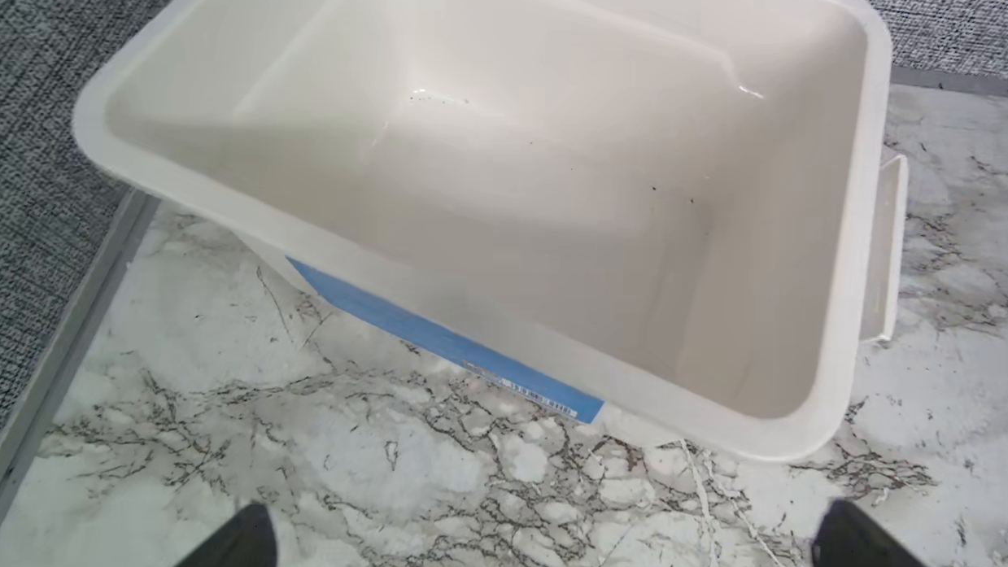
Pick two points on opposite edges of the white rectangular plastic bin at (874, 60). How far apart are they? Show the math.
Physical size ≈ 35.0 cm
Opposite edges: (165, 9), (897, 270)
Size in pixels = √((897 − 165)² + (270 − 9)²) = 777 px
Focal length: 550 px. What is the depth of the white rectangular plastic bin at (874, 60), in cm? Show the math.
Depth = focal length × physical size ÷ size in pixels = 550 × 35.0 ÷ 777 = 24.8 cm
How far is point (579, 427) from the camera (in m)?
0.35
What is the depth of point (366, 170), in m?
0.42
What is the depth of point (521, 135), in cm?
44.7
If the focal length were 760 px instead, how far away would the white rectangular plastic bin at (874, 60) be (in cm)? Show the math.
Depth = focal length × physical size ÷ size in pixels = 760 × 35.0 ÷ 777 = 34.2 cm
